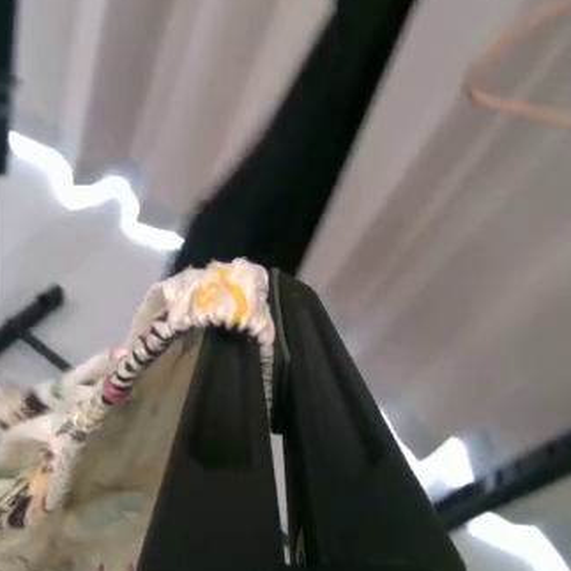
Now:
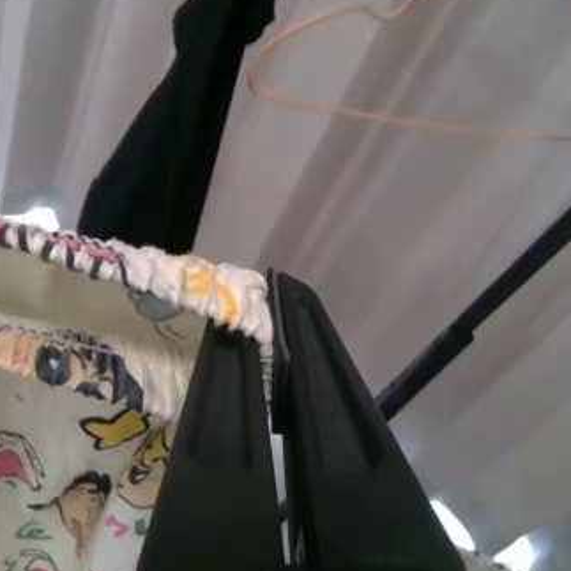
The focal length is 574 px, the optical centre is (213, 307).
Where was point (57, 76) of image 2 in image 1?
[141, 37]
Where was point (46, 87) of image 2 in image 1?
[129, 49]
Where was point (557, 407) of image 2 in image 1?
out of view
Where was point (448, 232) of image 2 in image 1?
out of view
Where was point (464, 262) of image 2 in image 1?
out of view
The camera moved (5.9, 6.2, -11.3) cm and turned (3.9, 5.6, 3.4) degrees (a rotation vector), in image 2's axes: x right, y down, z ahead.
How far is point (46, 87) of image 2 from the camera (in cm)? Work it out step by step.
In image 1: (129, 49)
Lens distortion: small
Corrected for the turn = (129, 49) rotated by (-3.9, -5.6, -3.4) degrees = (60, 97)
Disparity in x = 60 - 46 = 14 px
Pixels from centre = 60 - 213 = -153 px
Depth = (focal length × move right - pixels from centre × move ahead) / disparity = (574 × 5.9 - (-153) × (-11.3)) / 14 = (3386.6 - 1728.9) / 14 = 1657.7 / 14 = 118.4 cm
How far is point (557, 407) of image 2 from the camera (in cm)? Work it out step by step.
In image 1: out of view, so can't triangulate
Depth ≈ 104.7 cm
